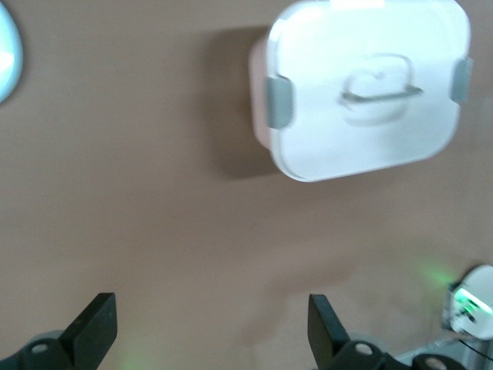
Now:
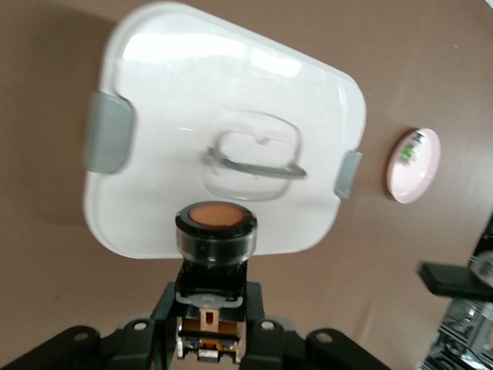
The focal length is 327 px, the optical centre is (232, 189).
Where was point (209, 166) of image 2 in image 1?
[344, 106]
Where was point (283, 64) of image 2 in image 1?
[384, 11]
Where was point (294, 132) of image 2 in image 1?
[403, 61]
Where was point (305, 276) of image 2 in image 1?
[440, 187]
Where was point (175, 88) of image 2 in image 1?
[312, 59]
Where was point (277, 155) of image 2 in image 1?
[393, 83]
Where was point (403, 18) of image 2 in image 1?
out of view
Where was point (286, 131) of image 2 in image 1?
[397, 61]
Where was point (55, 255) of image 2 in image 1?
[243, 202]
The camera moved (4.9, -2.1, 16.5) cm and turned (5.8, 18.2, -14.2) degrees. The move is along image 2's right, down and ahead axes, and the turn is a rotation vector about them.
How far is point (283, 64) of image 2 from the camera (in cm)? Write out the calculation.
In image 1: (384, 11)
Lens distortion: small
Corrected for the turn = (384, 11) rotated by (-5.8, -18.2, 14.2) degrees = (297, 91)
Parallax in y = 91 - 64 = 27 px
Pixels from centre = 91 - 189 = -98 px
Depth = (focal length * move down - pixels from centre * move ahead) / parallax = (327 * (-2.1) - (-98) * 16.5) / 27 = (-686.7 - (-1617)) / 27 = 930.3 / 27 = 34.5 cm
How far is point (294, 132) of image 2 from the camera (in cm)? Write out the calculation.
In image 1: (403, 61)
Lens distortion: small
Corrected for the turn = (403, 61) rotated by (-5.8, -18.2, 14.2) degrees = (302, 137)
Parallax in x = 302 - 294 = 8 px, too small to triangulate
Estimated depth ~ 37.4 cm
